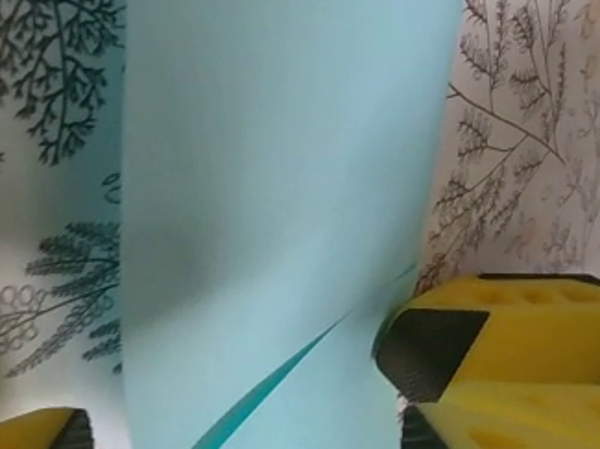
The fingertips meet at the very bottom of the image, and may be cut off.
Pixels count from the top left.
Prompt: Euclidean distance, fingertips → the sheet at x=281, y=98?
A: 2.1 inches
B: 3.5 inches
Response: A

